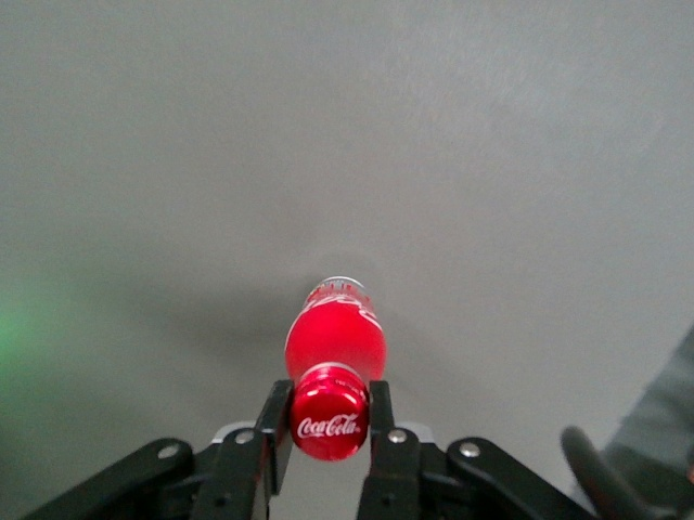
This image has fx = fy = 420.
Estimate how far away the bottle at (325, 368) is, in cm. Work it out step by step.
True size ≈ 4.1 cm
Edges: (287, 368), (383, 368)
Apparent size = 383 − 287 = 96 px
Distance = focal length × true size ÷ apparent size = 420 × 4.1 ÷ 96 = 17.9 cm
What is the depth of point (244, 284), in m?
0.378
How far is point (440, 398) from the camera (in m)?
0.398
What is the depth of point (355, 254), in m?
0.371
